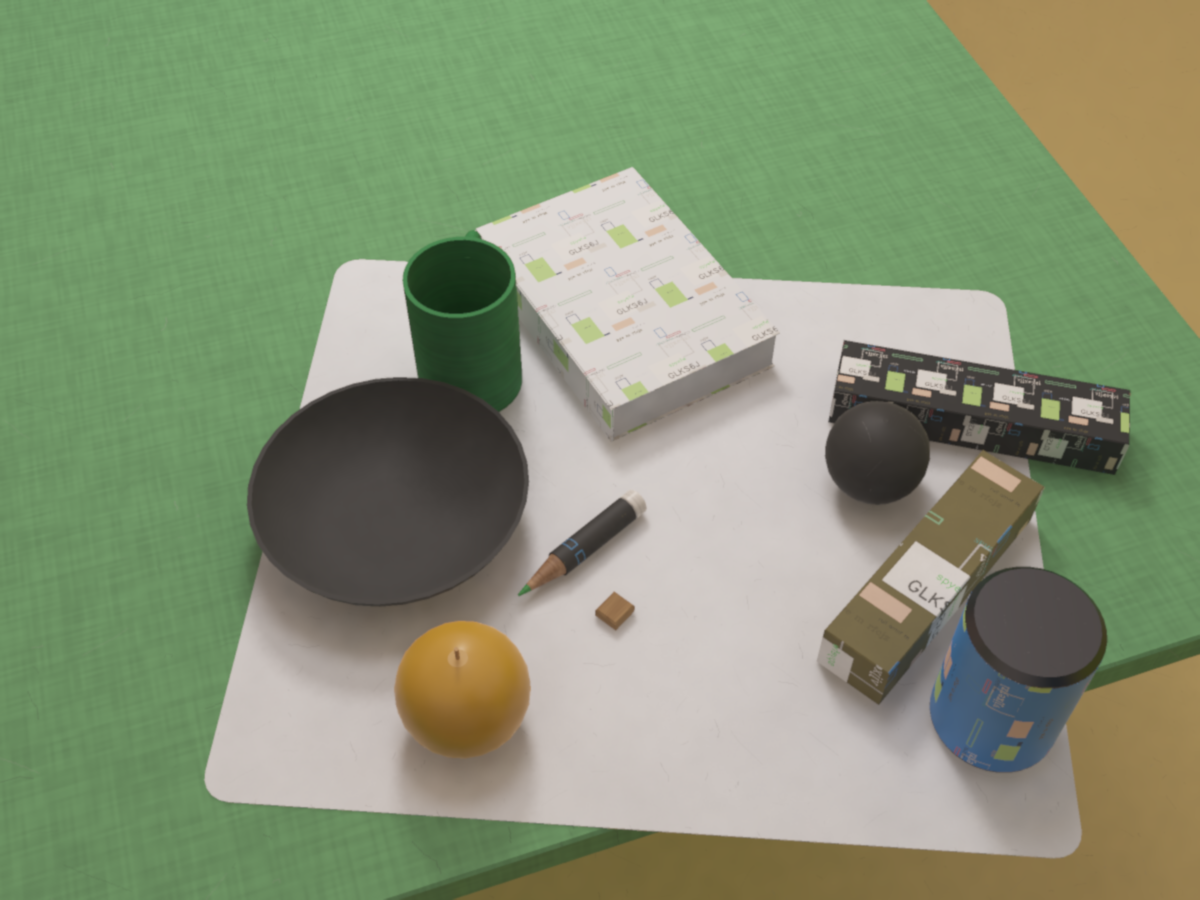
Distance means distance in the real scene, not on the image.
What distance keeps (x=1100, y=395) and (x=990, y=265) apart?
0.165 meters

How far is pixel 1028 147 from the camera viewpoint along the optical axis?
1136 millimetres

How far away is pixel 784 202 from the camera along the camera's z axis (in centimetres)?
109.6

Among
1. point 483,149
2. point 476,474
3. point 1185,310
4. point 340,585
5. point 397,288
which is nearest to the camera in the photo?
point 340,585

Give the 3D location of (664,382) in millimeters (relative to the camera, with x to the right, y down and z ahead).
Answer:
(43, -45, 935)

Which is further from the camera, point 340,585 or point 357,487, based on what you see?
point 357,487

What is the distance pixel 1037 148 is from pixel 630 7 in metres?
0.379

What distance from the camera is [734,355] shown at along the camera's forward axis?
3.140 feet

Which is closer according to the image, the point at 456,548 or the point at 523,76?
the point at 456,548

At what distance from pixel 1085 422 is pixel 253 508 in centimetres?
53.7

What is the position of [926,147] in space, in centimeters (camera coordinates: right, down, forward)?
(26.5, -24.5, 113.6)

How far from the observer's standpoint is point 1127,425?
91.4cm

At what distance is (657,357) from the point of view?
0.949m

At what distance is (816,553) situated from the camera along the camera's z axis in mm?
895

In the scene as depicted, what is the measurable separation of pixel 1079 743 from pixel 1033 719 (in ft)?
2.908

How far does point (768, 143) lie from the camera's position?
113.9 cm

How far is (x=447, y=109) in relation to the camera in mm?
1165

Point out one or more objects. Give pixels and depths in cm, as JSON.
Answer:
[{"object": "bowl", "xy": [388, 491], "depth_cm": 92.0}, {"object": "mug", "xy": [466, 339], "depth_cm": 89.7}]
